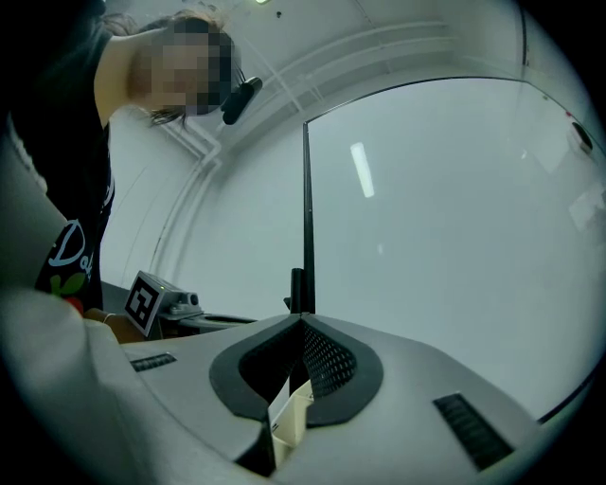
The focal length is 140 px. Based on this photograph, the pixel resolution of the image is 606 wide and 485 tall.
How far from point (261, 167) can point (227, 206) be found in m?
0.511

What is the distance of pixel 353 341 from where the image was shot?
6.9cm

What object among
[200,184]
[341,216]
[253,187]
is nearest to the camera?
[341,216]

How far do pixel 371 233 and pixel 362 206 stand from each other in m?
0.048

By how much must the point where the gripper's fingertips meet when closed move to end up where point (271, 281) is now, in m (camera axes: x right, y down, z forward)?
(-0.159, 0.160, 0.600)

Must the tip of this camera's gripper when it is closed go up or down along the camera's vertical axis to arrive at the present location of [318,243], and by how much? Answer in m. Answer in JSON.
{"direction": "up", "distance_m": 0.047}

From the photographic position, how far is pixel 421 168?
0.182 metres

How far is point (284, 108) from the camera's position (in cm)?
143.8

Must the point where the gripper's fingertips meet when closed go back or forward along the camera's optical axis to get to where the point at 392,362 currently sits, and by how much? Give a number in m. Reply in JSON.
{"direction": "back", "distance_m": 0.052}

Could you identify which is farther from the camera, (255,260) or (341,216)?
(255,260)

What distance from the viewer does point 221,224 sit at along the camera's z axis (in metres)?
1.241

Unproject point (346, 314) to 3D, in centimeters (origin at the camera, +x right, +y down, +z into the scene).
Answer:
(5.5, 9.7, 17.0)

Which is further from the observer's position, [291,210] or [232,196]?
[232,196]

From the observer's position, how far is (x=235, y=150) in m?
1.870

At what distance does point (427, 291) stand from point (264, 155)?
5.309ft

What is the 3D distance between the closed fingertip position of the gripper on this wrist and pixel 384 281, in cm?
12.3

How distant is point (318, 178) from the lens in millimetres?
277

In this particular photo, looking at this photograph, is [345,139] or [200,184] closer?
[345,139]

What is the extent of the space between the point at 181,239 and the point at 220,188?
0.852m

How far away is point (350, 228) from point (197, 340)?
0.215 m

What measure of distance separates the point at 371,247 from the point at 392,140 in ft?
0.760

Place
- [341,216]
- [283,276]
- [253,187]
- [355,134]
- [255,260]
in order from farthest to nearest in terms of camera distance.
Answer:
[253,187]
[255,260]
[283,276]
[355,134]
[341,216]

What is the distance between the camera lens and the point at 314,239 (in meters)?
0.230

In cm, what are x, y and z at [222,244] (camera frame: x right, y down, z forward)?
(-66.8, 3.8, 109.3)

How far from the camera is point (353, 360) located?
6.3 cm

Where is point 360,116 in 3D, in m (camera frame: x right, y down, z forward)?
(0.152, -0.330, 0.298)

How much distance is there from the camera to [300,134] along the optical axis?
1.129 metres
